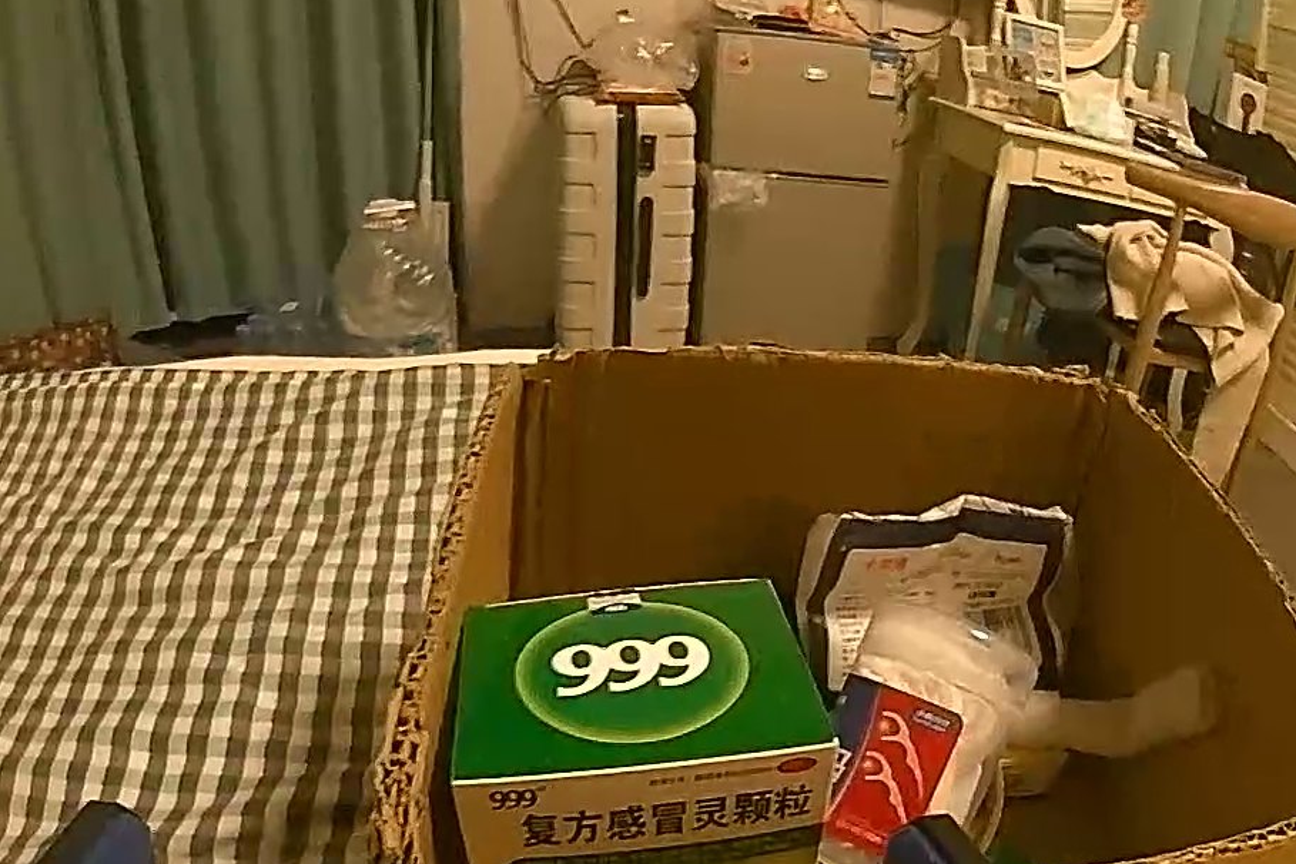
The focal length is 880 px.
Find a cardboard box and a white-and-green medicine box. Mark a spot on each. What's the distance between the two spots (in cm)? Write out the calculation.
Cardboard box: at (613, 468), depth ≈ 35.5 cm
White-and-green medicine box: at (638, 744), depth ≈ 19.6 cm
Difference across the image ≈ 7.9 cm
Depth difference = 35.5 - 19.6 = 15.9 cm
Distance = √(difference across the image² + depth difference²) = √(7.9² + 15.9²) = 17.8 cm
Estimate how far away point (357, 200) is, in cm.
206.1
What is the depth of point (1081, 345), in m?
1.50
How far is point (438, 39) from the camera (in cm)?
181.5
